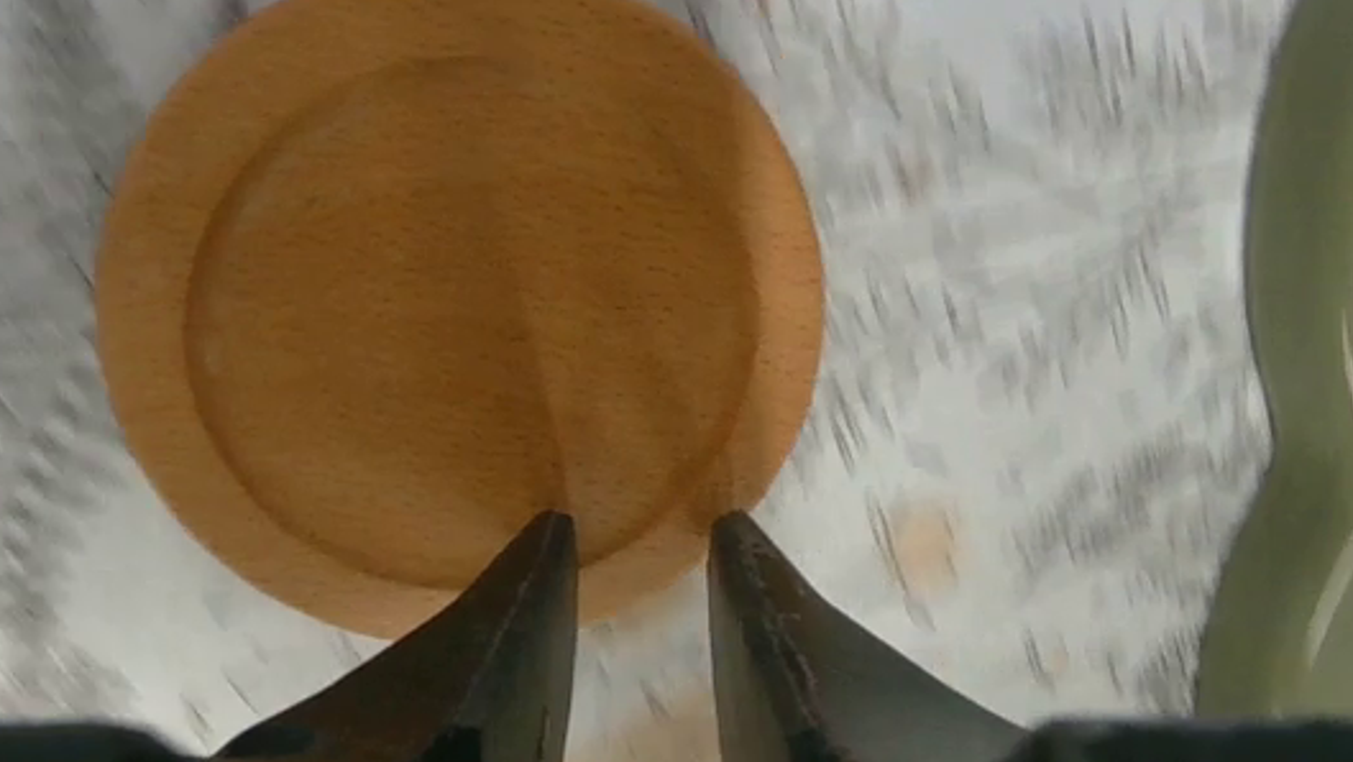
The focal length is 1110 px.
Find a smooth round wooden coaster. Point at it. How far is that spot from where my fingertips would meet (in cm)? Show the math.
Where the fingertips would meet: pixel (641, 535), depth ~ 14.9 cm
Smooth round wooden coaster: pixel (459, 282), depth ~ 13.7 cm
Ahead = object depth - fingertip depth = 13.7 - 14.9 = -1.2 cm
Right of the fingertips ~ -2.2 cm
Down from the fingertips ~ -3.3 cm
Straight-line distance = sqrt(ahead**2 + right**2 + down**2) = sqrt((-1.2)**2 + (-2.2)**2 + (-3.3)**2) = 4.1 cm
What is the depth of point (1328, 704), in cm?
19.0
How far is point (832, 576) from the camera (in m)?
0.171
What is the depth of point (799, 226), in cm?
14.1
